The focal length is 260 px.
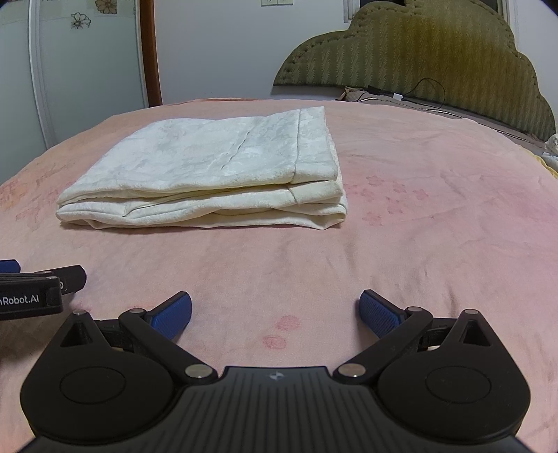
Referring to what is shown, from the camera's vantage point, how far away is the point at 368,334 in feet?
0.426

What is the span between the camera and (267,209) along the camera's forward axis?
0.668 feet

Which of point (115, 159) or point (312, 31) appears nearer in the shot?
point (115, 159)

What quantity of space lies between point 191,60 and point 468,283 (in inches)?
66.54

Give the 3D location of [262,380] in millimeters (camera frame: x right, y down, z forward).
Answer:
(-4, 34, 54)

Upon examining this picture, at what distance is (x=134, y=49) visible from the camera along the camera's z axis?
1.097 meters

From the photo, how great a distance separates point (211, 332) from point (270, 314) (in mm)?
35

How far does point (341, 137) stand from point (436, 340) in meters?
0.364

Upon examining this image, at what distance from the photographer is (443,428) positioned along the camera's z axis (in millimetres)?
32

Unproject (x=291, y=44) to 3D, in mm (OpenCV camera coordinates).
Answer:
(75, -1042, 1159)

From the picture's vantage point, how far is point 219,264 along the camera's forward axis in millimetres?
176

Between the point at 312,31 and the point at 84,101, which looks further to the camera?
the point at 312,31

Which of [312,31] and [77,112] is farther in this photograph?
[312,31]

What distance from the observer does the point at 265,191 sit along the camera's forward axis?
19.7 cm

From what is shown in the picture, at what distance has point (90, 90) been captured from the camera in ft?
2.865

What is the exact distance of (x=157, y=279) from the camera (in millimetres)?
163

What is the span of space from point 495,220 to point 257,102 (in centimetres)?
59.6
